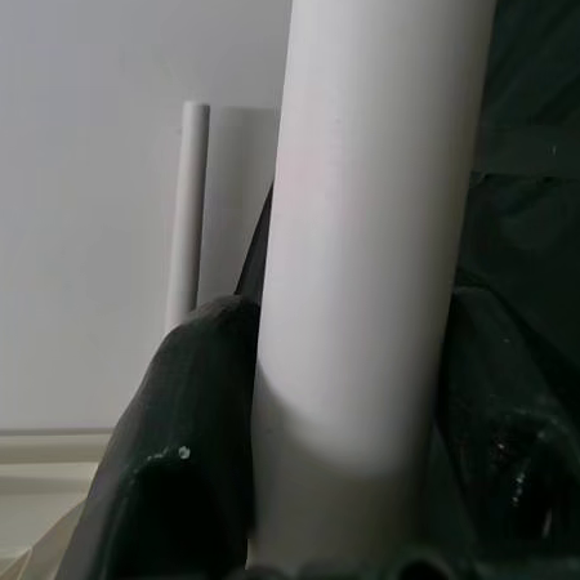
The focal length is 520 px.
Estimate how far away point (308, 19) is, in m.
0.070
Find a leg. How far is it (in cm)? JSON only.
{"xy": [374, 218], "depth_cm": 6.8}
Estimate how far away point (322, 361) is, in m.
0.070
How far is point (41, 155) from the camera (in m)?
0.510
